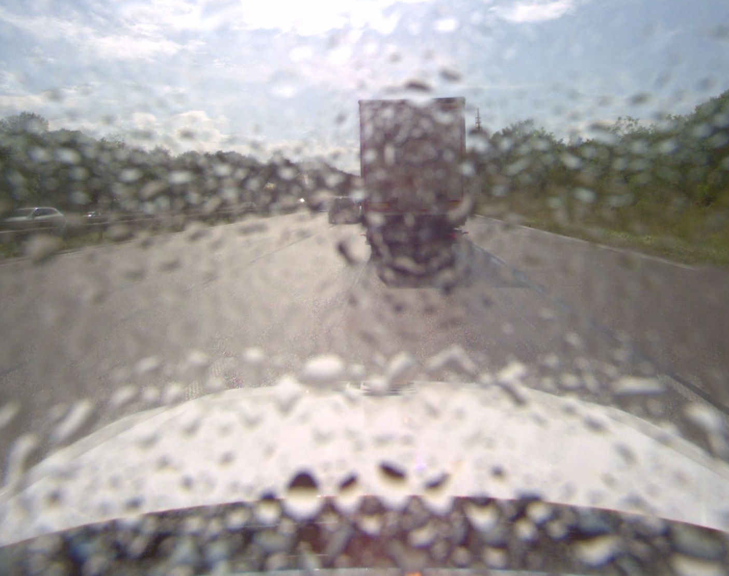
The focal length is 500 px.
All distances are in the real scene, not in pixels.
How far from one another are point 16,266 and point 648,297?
12.7 m

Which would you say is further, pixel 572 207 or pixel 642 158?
pixel 572 207

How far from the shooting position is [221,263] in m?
11.8

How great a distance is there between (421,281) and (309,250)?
20.1 feet

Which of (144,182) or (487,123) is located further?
(144,182)

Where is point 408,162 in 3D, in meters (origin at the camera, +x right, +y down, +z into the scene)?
(1.07, -2.96, 11.76)

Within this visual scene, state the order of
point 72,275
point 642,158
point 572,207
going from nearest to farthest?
1. point 72,275
2. point 642,158
3. point 572,207

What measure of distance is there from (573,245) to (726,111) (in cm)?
1388

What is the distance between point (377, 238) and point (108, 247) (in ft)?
31.0

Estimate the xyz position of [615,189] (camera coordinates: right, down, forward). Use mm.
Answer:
(16309, -6298, 32116)

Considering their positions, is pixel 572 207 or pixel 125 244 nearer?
pixel 125 244

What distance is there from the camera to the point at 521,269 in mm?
10265

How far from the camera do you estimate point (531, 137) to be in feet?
188

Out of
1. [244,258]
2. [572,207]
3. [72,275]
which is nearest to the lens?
[72,275]

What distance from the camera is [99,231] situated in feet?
58.4

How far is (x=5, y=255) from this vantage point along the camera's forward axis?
1342 cm

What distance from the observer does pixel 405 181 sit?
1191 centimetres

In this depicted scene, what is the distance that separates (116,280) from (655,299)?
9.09 metres

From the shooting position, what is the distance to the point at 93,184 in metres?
70.6

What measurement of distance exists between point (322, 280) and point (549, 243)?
28.0ft

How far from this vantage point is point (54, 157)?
59481 millimetres

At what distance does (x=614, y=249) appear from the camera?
12991 millimetres

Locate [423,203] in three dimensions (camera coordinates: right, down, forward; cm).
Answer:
(144, -203, 1213)
